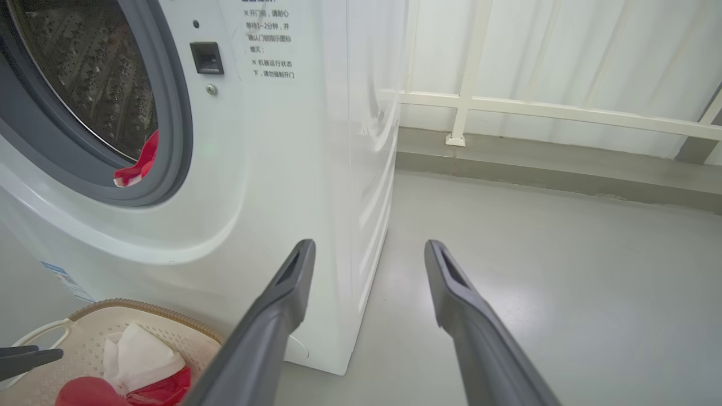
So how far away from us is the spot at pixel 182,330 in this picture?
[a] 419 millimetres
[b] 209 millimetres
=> a
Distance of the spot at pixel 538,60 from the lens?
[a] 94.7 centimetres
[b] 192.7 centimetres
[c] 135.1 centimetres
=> a
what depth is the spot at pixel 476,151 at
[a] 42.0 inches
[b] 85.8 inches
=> a
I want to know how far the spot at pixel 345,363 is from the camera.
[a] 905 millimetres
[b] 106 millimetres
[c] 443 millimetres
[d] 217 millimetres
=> c
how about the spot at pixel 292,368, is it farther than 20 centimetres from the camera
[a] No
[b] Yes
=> b
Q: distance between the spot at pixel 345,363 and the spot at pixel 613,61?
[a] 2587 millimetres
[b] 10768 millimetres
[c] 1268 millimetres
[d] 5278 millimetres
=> c
